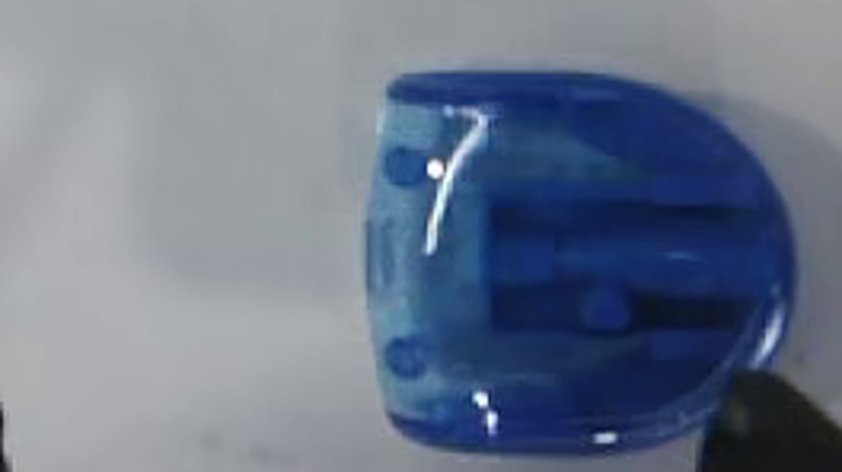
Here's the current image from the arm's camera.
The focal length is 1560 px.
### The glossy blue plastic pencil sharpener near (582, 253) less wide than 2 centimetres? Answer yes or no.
No

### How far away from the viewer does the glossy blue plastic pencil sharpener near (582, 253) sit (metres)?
In this image, the depth of the glossy blue plastic pencil sharpener near (582, 253) is roughly 0.150 metres.

